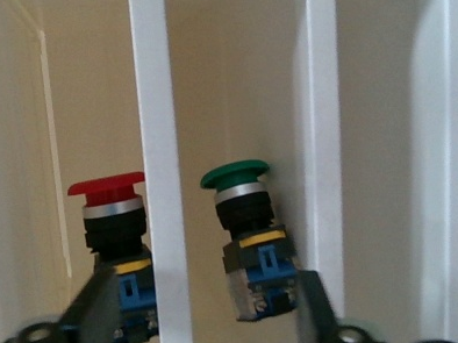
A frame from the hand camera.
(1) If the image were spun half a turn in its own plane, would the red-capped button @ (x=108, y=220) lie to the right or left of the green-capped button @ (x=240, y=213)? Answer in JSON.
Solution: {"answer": "right"}
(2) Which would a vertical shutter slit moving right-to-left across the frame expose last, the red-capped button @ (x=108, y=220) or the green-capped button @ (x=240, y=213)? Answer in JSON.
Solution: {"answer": "the red-capped button"}
